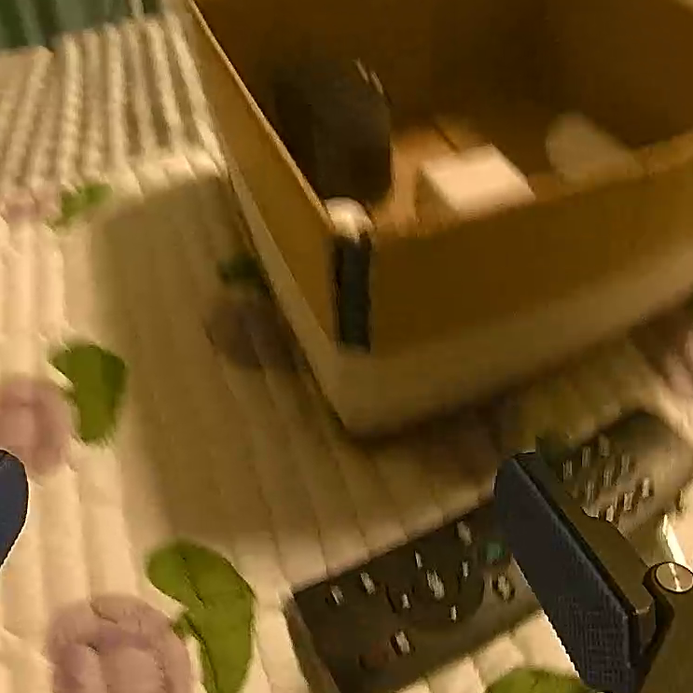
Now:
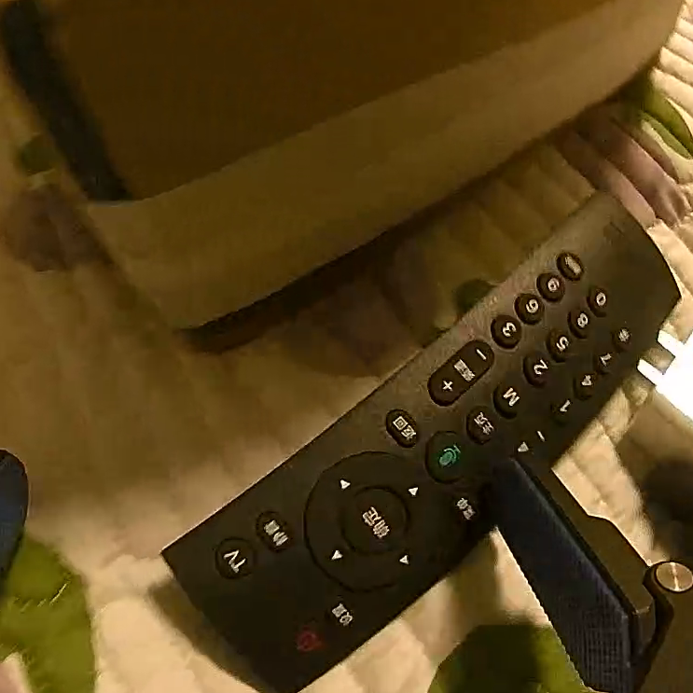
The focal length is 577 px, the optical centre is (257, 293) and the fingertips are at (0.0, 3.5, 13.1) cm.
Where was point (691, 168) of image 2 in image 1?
out of view
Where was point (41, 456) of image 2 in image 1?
[232, 504]
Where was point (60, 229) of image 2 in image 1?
[254, 336]
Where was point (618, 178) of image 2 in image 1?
[673, 360]
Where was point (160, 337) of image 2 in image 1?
[327, 431]
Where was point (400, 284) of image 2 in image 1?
[501, 427]
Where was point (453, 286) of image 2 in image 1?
[537, 433]
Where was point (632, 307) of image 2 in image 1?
[661, 463]
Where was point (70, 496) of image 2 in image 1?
[251, 536]
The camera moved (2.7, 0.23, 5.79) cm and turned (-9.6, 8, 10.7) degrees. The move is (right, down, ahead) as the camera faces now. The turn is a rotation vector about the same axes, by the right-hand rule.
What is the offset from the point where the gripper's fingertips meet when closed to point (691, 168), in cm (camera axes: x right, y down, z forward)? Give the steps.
Same point in image 1: out of view, so can't triangulate
Depth ≈ 15.2 cm
Right of the camera ≈ 14.9 cm
Down from the camera ≈ -4.3 cm
Offset = (right, down, depth) - fingertips = (14.9, -4.3, 15.2) - (0.0, 3.5, 13.1) = (14.9, -7.8, 2.1) cm
Would the fingertips close on that exact spot? no
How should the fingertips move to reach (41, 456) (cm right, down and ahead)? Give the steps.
Same point in image 1: (232, 504)
Lens distortion: too large to triangulate
Depth ≈ 12.1 cm
Right of the camera ≈ -4.9 cm
Down from the camera ≈ 3.7 cm
Offset = (right, down, depth) - fingertips = (-4.9, 3.7, 12.1) - (0.0, 3.5, 13.1) = (-4.9, 0.2, -1.0) cm
Would the fingertips close on that exact spot? maybe
